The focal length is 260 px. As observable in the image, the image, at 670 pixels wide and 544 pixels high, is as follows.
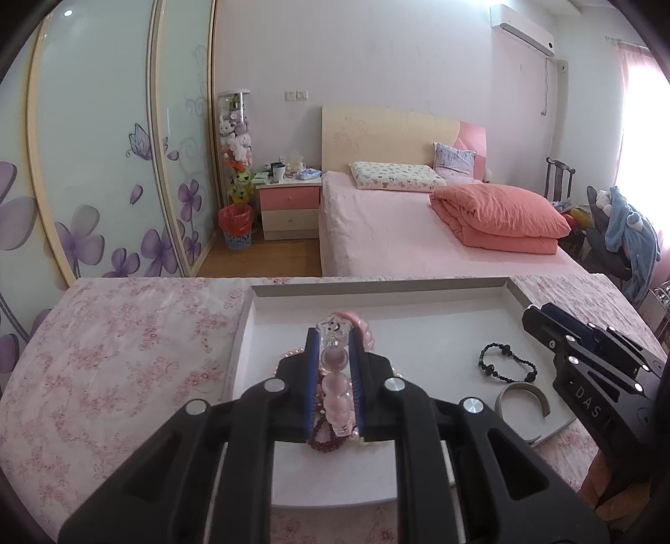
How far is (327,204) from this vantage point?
4.975 feet

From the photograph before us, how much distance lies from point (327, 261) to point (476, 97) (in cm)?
209.3

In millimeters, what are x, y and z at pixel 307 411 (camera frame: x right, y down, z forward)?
(-8, 41, 68)

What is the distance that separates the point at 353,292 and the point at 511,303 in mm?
215

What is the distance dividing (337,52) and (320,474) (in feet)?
7.550

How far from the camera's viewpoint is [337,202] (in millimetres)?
1434

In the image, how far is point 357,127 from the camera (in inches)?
70.29

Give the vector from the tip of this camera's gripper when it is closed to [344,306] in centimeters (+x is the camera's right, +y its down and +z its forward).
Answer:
(1.2, 0.2, 15.0)

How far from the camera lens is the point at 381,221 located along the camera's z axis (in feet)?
4.088

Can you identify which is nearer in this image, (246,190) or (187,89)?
(187,89)

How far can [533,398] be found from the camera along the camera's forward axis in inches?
6.88

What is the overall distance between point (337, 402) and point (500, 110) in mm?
2814

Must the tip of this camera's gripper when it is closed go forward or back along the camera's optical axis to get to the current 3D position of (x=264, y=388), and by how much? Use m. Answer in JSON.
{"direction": "back", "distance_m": 0.058}

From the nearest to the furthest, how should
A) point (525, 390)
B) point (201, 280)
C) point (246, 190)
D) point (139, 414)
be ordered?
1. point (139, 414)
2. point (525, 390)
3. point (201, 280)
4. point (246, 190)

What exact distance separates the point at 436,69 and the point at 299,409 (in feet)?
8.124

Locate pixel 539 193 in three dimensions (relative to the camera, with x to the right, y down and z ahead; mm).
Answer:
(2452, -952, 2239)

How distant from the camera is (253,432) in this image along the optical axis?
5.4 cm

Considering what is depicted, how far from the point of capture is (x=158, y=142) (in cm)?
98.7

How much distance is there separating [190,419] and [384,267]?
903 millimetres

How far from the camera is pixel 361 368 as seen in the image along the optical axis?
0.085 m

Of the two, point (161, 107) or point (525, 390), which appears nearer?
point (525, 390)

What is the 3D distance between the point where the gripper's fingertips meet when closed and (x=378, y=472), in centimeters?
11.4

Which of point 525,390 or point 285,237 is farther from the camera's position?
point 285,237

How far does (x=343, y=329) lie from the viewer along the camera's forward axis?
13.1 centimetres

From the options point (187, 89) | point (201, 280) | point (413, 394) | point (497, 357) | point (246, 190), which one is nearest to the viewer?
point (413, 394)

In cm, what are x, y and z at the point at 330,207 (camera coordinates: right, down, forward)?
(-2.2, -37.4, 144.2)

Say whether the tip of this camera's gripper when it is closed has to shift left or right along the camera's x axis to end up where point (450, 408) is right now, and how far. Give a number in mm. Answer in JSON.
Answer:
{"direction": "right", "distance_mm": 36}
